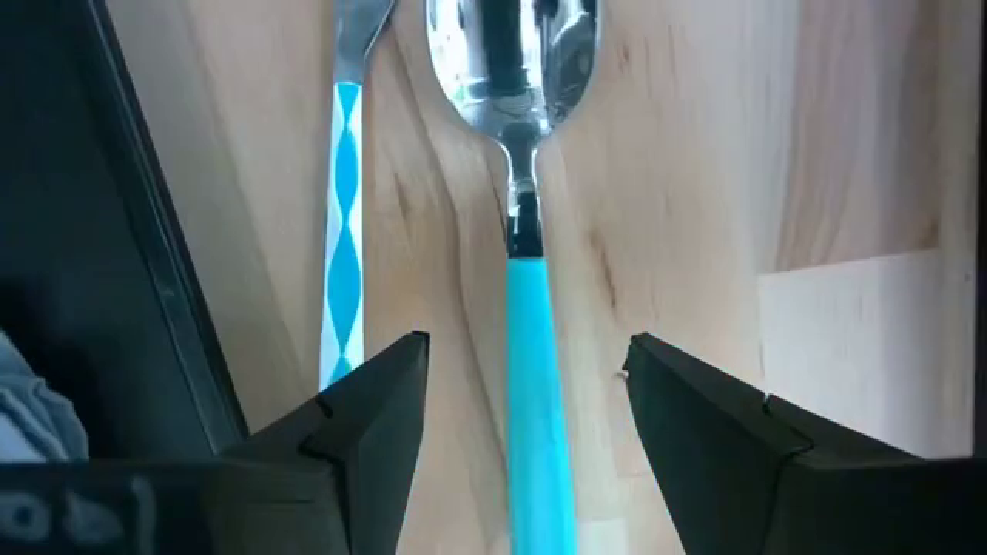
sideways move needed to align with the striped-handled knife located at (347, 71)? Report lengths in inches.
1.8 inches to the left

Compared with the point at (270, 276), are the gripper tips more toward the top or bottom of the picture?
bottom

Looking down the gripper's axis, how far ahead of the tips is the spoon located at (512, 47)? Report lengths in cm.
3.8 centimetres

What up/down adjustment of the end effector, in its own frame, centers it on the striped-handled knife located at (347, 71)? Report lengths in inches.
2.4 inches up

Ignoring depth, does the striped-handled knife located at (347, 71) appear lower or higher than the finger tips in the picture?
higher

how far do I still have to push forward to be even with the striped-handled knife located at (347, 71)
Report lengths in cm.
3.9 centimetres

